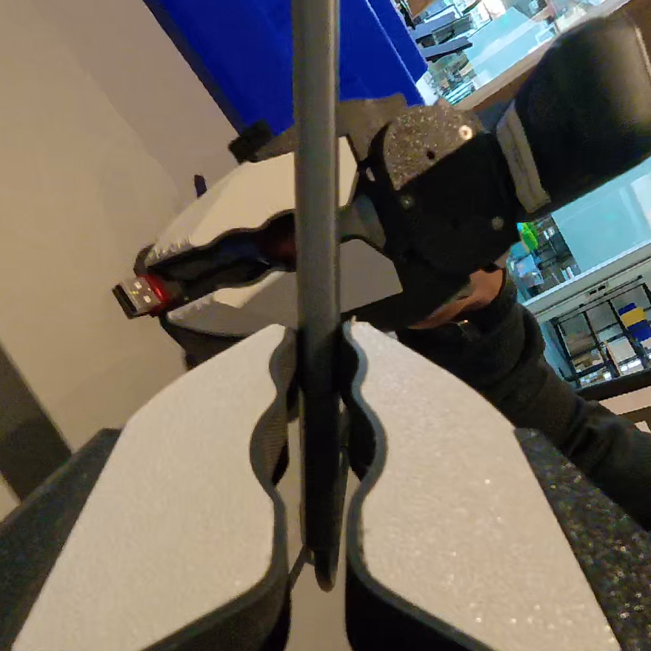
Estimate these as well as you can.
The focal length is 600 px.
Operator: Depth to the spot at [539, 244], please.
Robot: roughly 492.4cm
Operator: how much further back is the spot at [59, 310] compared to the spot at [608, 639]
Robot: roughly 12.2cm
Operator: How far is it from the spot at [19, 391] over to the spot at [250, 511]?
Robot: roughly 10.7cm
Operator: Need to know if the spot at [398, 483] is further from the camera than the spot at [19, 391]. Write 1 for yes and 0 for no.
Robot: 0
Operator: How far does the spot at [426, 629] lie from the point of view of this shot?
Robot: roughly 6.4cm
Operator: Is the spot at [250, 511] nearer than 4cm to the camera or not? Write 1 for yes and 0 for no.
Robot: 0
